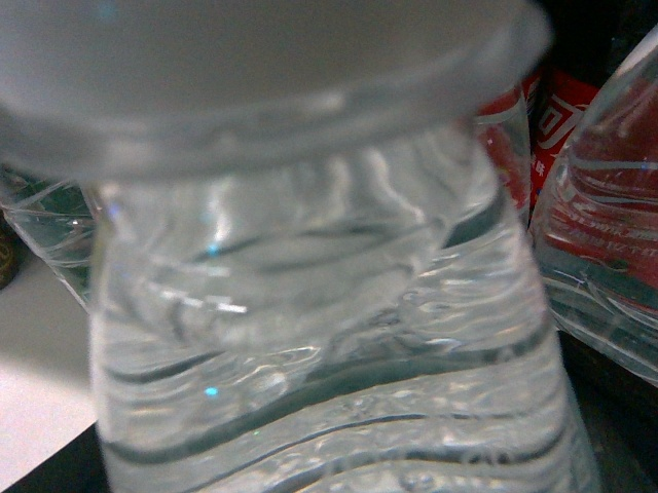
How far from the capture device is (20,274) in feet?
1.049

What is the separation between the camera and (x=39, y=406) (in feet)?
0.777

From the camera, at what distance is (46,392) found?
0.795 ft

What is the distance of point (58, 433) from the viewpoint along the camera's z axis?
0.223m

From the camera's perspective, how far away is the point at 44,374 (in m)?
0.252

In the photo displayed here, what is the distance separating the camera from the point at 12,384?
9.82 inches

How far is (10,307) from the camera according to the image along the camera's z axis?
0.297 metres

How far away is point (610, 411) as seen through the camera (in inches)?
2.80

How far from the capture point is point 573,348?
80 millimetres
